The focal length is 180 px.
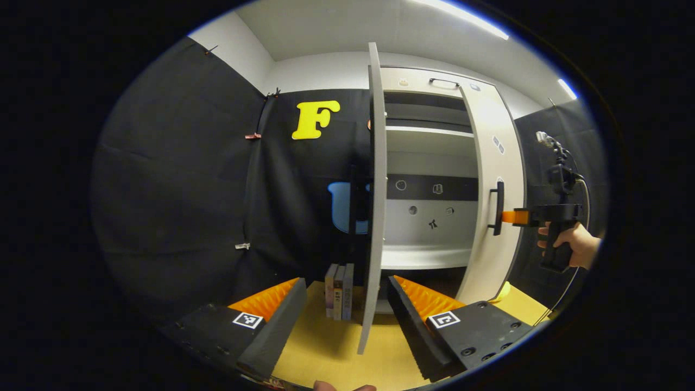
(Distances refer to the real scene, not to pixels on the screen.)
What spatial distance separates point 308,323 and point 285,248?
1.816 feet

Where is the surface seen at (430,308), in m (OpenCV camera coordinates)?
(0.054, 0.080, 0.081)

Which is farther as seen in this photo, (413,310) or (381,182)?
(381,182)

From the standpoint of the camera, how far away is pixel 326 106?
0.978m

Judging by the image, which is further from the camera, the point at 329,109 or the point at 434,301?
the point at 329,109

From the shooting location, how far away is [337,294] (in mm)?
548

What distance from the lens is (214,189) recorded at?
0.643 meters

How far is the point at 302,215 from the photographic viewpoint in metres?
0.967

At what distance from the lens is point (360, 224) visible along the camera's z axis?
93.8cm

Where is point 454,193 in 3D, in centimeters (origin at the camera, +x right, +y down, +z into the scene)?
(47.4, -2.3, 65.8)

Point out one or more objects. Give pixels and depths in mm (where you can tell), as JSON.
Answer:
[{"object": "black handle", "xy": [499, 208]}, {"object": "white cabinet", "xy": [429, 255], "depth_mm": 510}, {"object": "wooden table", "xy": [326, 353]}]

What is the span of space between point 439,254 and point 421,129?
0.472m

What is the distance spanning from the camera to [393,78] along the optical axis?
0.459 meters

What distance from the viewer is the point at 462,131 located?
25.25 inches

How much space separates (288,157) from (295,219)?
41.7cm

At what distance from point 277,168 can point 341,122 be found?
19.61 inches

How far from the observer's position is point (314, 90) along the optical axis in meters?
0.989

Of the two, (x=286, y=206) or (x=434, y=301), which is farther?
(x=286, y=206)
